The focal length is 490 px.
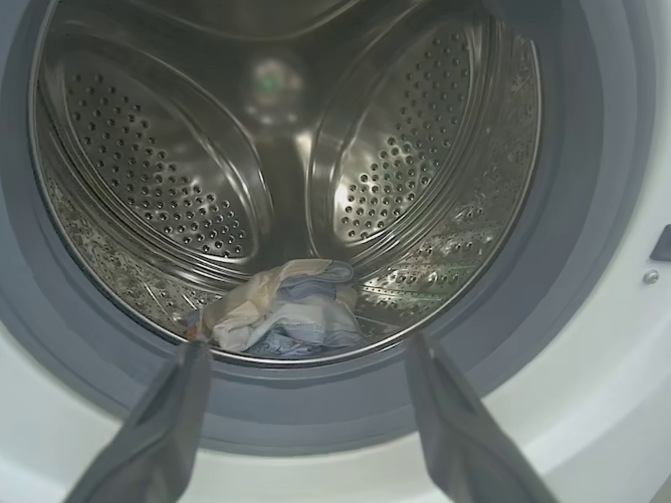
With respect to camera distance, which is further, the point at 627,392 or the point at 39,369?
the point at 627,392

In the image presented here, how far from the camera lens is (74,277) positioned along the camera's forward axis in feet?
0.878

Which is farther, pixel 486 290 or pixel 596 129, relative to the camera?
pixel 486 290

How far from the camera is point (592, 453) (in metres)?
0.329

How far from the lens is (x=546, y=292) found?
278 mm

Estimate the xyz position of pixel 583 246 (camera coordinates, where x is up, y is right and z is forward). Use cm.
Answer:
(0.3, 12.9, 26.3)

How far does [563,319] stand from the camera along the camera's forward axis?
0.949ft

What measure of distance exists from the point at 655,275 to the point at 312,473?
0.787 feet

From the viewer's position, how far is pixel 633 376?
31.1 cm

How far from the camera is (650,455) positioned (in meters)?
0.343

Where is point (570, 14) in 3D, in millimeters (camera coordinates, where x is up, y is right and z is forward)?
(98, 97, 208)

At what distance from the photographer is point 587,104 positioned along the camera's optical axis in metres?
0.233

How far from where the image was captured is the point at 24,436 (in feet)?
0.869

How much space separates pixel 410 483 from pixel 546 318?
153 mm

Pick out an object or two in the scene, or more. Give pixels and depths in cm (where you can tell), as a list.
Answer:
- grey seal [583,165]: 25.0 cm
- steel drum [153,165]

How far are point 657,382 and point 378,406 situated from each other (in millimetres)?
171

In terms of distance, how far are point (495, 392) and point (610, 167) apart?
0.498 feet

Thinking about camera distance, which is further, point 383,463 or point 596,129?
point 383,463
